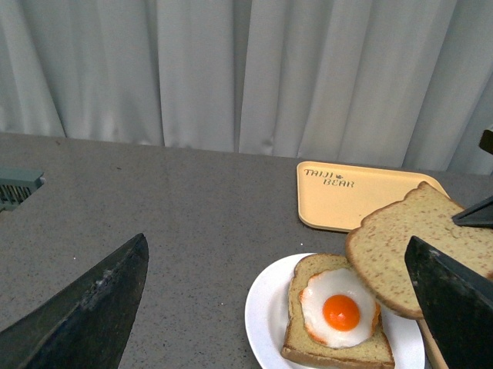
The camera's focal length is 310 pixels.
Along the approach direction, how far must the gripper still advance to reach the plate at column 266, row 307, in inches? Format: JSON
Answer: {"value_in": 6.6}
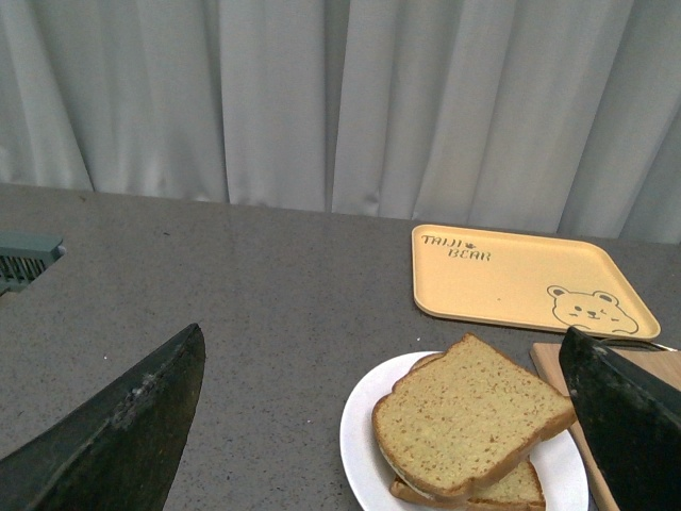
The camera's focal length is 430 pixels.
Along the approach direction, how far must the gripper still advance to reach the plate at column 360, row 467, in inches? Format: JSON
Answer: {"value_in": 5.0}
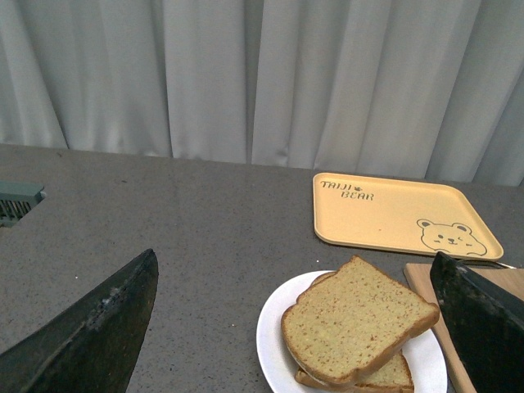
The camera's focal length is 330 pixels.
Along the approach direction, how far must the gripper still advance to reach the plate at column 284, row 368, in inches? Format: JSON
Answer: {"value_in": 4.9}
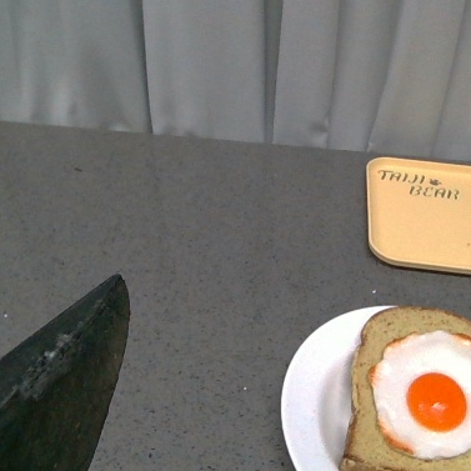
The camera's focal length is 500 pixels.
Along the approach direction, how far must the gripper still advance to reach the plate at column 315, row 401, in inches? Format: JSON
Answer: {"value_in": 6.4}
